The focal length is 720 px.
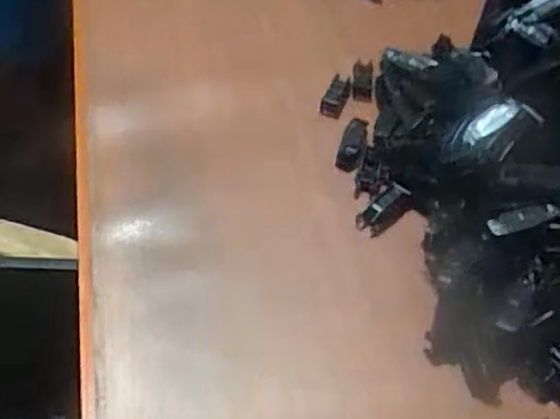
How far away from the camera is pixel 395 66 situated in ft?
2.16

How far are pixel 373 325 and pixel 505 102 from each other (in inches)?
8.55

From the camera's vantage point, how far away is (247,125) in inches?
22.86

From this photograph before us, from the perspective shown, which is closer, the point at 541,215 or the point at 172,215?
the point at 541,215

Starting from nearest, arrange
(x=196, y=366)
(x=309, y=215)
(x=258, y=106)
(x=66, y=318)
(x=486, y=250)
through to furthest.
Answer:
(x=196, y=366) < (x=486, y=250) < (x=309, y=215) < (x=258, y=106) < (x=66, y=318)

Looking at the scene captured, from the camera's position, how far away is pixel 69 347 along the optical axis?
930 mm

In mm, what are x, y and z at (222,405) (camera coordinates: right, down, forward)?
(-32, 109, 406)

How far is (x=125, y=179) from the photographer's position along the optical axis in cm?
52.6

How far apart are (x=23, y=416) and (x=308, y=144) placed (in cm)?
62.4

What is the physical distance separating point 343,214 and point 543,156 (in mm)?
149

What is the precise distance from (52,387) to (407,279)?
63.2 centimetres

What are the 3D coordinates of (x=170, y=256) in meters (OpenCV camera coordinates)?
(-0.073, 0.031, 0.484)

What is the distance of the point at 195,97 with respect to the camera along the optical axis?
1.985ft

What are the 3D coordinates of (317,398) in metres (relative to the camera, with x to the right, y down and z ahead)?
(0.022, 0.110, 0.421)

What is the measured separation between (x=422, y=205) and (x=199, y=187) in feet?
0.54

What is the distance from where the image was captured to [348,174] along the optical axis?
0.57 metres

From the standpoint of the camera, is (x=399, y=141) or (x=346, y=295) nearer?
(x=346, y=295)

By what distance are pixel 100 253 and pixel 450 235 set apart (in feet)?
0.77

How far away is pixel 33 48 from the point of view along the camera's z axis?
3.107 feet

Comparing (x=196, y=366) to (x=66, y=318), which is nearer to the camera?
(x=196, y=366)

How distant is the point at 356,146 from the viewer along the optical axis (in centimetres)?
58.1

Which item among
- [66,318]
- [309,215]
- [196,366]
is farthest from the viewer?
[66,318]

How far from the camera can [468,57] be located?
24.42 inches
